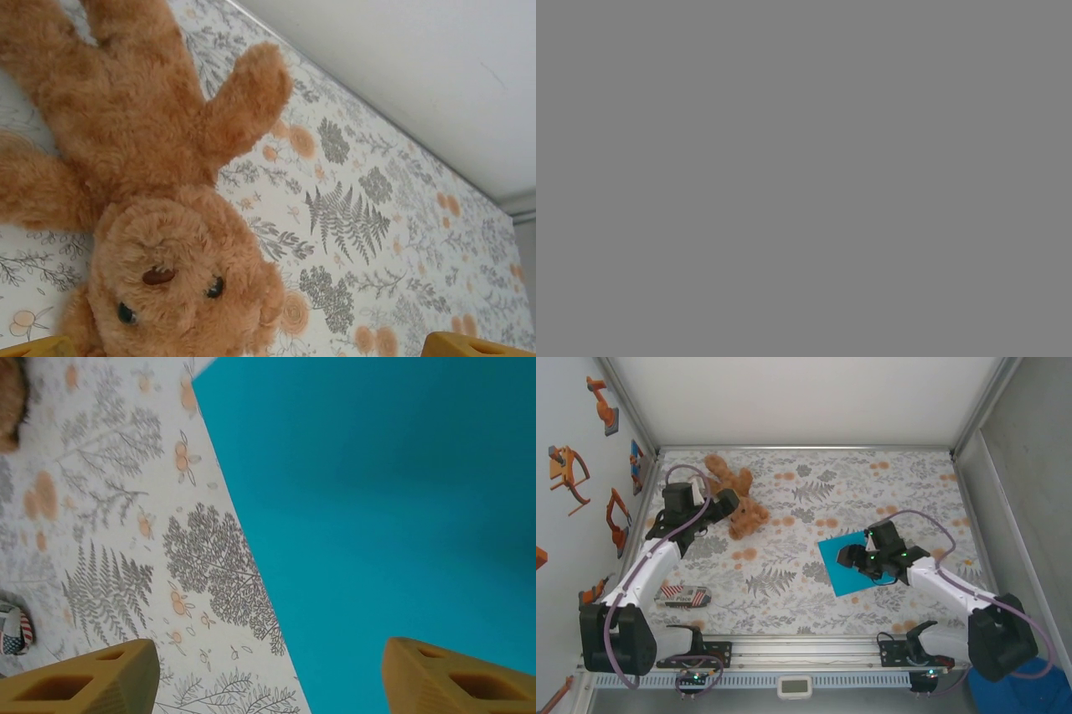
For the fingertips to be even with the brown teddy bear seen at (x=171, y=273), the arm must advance eight centimetres.
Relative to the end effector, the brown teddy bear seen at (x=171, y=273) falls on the left.
